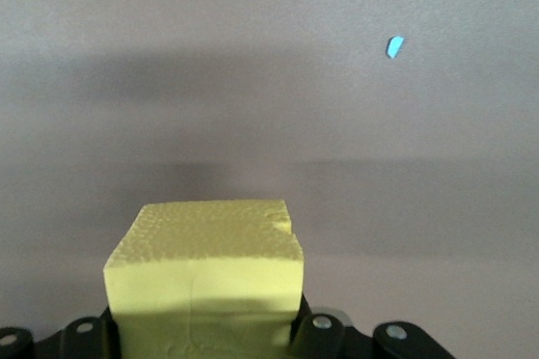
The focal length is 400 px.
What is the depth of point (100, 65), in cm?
25.6
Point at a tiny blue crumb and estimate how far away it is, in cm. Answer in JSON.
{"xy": [396, 42], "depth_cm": 23.1}
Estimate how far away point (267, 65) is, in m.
0.244
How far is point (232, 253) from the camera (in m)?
0.117
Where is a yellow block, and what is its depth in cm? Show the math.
Location: (204, 275)
Opposite edges: (107, 292), (301, 292)
Size in pixels = 301 - 107 = 194 px
True size ~ 5.7 cm
Distance = focal length * true size / size in pixels = 400 * 5.7 / 194 = 11.8 cm
